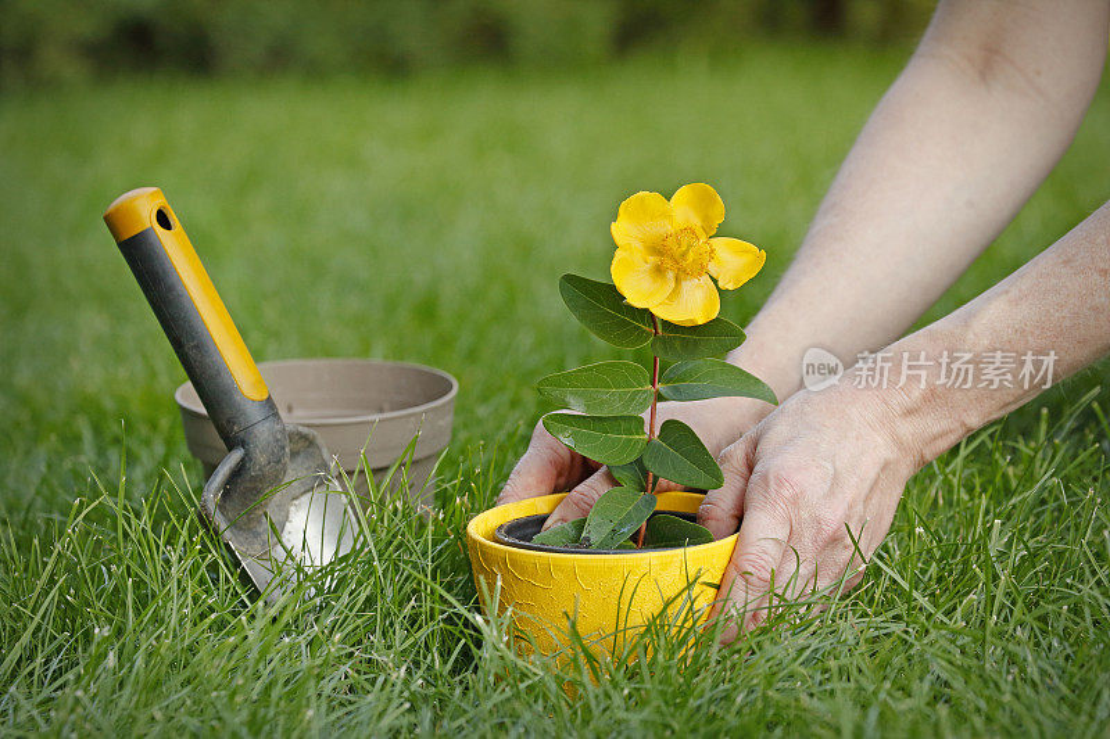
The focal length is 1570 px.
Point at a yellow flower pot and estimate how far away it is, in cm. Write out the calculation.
Pixel: (594, 581)
Endpoints: (475, 578), (719, 581)
Span in the image = sqrt((719 - 475)**2 + (581 - 578)**2) = 244 px
Real span ~ 11.8 cm
Depth = focal length * real span / span in the image = 1570 * 11.8 / 244 = 75.9 cm
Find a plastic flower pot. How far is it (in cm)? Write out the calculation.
Pixel: (348, 415)
Endpoints: (179, 406), (451, 420)
Span in the image = sqrt((451 - 179)**2 + (420 - 406)**2) = 272 px
Real span ~ 17.9 cm
Depth = focal length * real span / span in the image = 1570 * 17.9 / 272 = 103.3 cm
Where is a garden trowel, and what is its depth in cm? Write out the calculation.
Pixel: (240, 409)
Endpoints: (132, 190), (310, 567)
Span in the image = sqrt((310 - 132)**2 + (567 - 190)**2) = 417 px
Real span ~ 22.8 cm
Depth = focal length * real span / span in the image = 1570 * 22.8 / 417 = 85.8 cm
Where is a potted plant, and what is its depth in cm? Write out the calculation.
Pixel: (613, 433)
Endpoints: (559, 645), (701, 183)
Span in the image = sqrt((701 - 559)**2 + (645 - 183)**2) = 483 px
Real span ~ 23.6 cm
Depth = focal length * real span / span in the image = 1570 * 23.6 / 483 = 76.7 cm
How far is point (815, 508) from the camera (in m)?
0.772
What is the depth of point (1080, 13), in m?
0.960
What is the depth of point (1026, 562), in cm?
85.7
